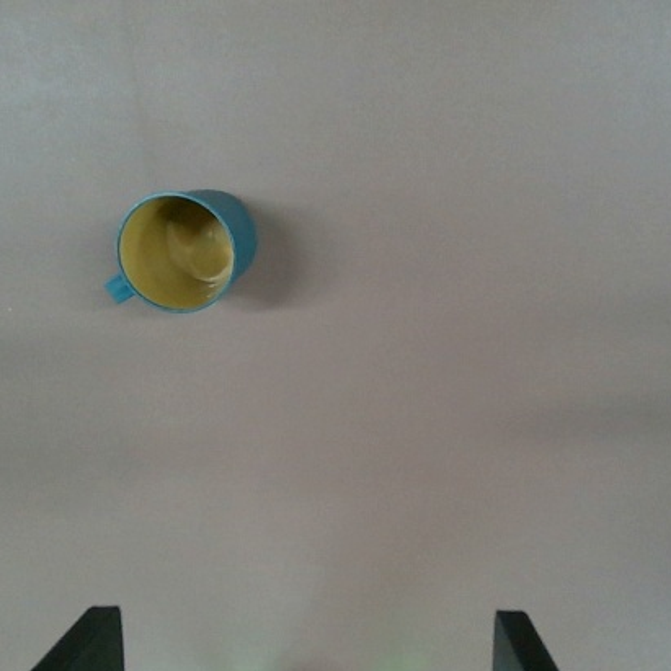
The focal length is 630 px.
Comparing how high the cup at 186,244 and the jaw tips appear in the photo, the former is higher.
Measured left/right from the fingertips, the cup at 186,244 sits 12 centimeters left.
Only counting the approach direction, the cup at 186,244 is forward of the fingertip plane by 37 centimeters.
